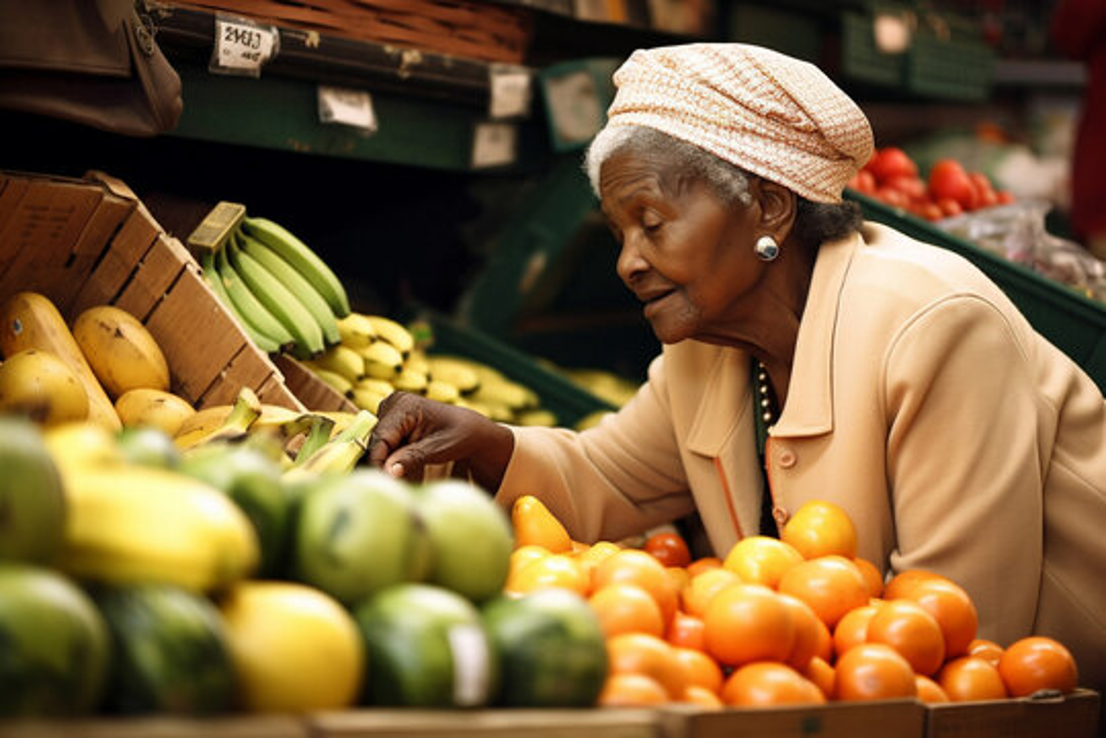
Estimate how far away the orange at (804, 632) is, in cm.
164.8
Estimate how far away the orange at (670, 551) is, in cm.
249.4
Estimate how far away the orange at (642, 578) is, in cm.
166.4
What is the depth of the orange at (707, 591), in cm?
178.5
